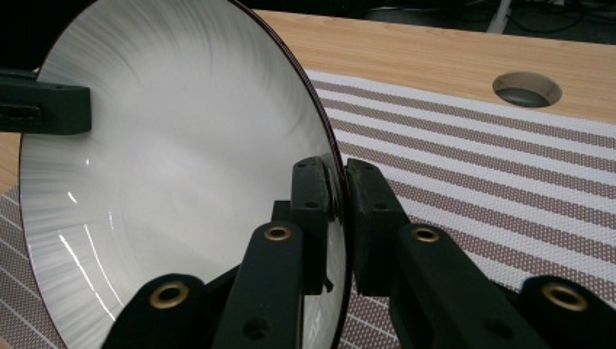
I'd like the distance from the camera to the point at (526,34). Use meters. about 1.414 m
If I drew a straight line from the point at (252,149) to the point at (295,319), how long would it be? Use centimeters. about 8.8 cm
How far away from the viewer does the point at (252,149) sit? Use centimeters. about 12.8 cm
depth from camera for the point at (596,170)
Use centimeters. about 20.2 cm
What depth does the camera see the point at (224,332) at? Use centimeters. about 4.7 cm
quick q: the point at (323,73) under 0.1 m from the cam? no
